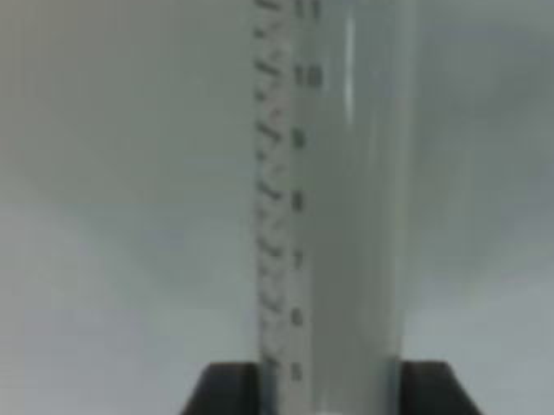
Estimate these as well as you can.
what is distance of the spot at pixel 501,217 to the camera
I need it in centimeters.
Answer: Roughly 15.0 cm.
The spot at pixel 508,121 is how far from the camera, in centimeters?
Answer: Roughly 14.6 cm.
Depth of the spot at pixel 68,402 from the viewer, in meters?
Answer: Roughly 0.163 m.
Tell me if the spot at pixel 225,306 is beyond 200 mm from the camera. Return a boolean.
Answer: False
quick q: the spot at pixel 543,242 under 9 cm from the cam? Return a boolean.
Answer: False
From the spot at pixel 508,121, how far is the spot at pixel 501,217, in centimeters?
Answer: Roughly 1.5 cm.
